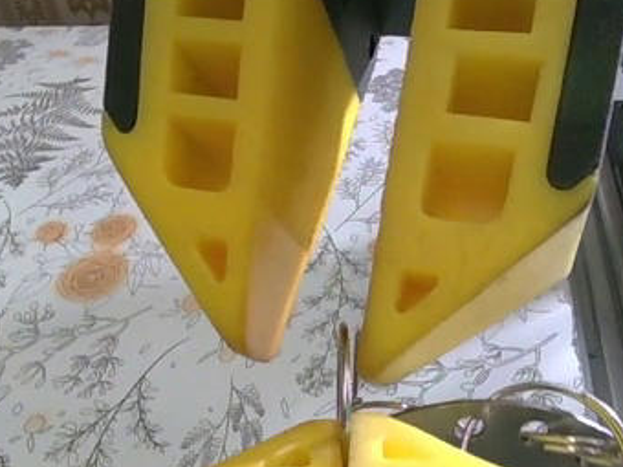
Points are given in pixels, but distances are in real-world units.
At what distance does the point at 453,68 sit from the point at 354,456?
0.05 meters

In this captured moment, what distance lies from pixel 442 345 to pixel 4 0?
0.79 meters

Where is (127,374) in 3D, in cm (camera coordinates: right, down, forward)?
(-8.6, 6.6, 34.2)

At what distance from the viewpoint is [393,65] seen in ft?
1.86

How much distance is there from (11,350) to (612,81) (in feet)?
1.12

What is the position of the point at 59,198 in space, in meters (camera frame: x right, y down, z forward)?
(-0.161, -0.023, 0.462)

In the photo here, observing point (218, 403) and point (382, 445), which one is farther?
point (218, 403)

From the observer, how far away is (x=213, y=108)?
0.323 feet

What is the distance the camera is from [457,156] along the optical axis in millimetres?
90

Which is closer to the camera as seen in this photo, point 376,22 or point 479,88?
point 479,88

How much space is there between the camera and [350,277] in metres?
0.38

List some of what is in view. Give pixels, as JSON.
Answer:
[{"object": "keyring", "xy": [345, 381]}]

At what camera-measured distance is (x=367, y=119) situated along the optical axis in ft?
1.65

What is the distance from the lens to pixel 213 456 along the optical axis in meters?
0.30

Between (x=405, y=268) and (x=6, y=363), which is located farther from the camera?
(x=6, y=363)

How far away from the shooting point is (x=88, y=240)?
0.42 metres

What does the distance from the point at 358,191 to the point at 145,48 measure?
0.34m

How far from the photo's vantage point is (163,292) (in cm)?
38.3
